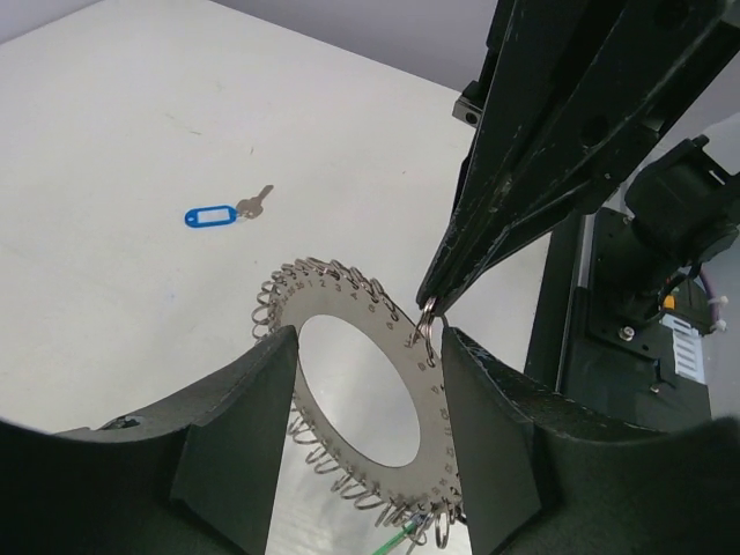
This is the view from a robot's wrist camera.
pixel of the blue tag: (211, 215)
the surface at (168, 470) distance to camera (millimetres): 56
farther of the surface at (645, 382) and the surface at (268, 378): surface at (645, 382)
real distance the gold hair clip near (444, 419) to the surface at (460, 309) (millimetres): Not in this picture
